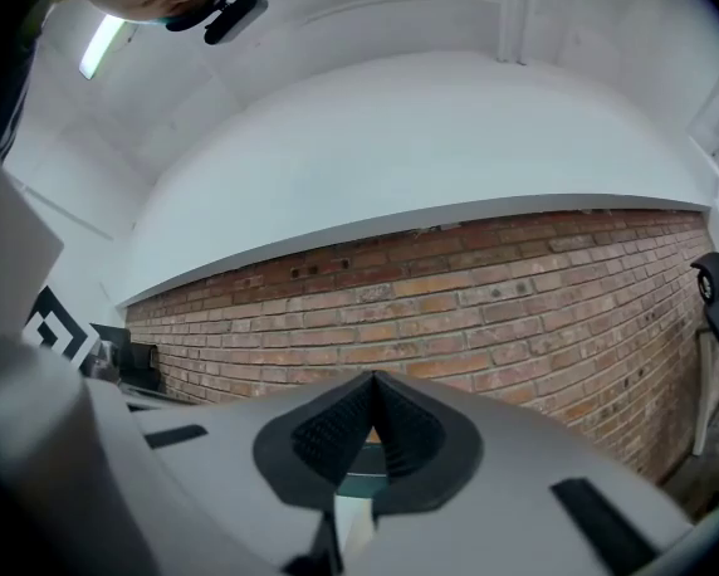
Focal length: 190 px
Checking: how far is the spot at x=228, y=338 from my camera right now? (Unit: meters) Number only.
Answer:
0.715
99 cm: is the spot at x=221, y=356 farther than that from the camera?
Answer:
no
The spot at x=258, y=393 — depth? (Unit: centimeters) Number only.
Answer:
60.9
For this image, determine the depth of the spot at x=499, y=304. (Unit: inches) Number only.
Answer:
18.4
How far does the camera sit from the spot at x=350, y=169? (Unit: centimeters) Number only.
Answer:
57.4
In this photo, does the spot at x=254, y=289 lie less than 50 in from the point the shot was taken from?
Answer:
yes
